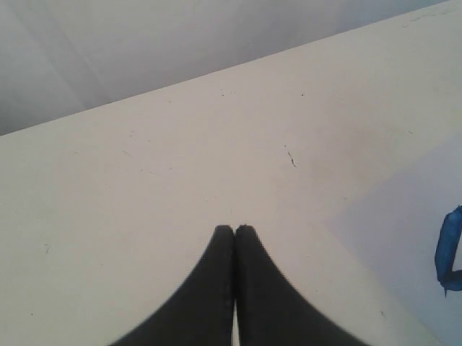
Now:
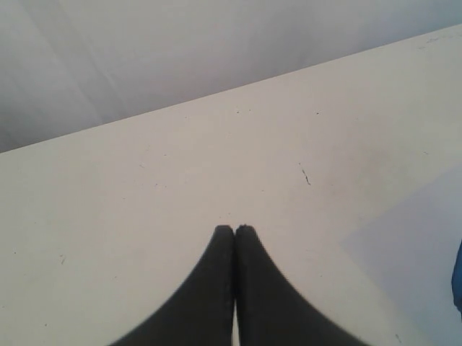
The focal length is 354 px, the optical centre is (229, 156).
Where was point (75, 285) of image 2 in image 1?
[61, 274]
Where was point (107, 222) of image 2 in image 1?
[92, 210]
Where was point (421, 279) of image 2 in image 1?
[404, 257]
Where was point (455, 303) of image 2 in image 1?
[438, 279]
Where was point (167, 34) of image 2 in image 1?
[147, 15]
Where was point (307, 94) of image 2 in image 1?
[292, 76]
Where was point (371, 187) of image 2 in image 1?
[356, 168]
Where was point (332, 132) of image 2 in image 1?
[317, 114]
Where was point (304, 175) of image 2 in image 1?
[290, 158]
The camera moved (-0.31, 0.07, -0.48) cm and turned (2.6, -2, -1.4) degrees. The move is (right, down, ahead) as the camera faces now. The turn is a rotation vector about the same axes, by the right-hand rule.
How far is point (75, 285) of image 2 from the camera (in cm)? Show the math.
Match in image 1: (61, 274)
Lens distortion: small
Without the rotation = (61, 274) rotated by (-2.6, 2, 1.4) degrees = (70, 286)
Disparity in x = 70 - 75 = -5 px, too small to triangulate
Depth by eye: about 43.4 cm
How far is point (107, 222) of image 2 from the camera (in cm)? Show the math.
Match in image 1: (92, 210)
Lens distortion: small
Without the rotation = (92, 210) rotated by (-2.6, 2, 1.4) degrees = (104, 223)
Disparity in x = 104 - 107 = -3 px, too small to triangulate
Depth by eye: about 50.3 cm
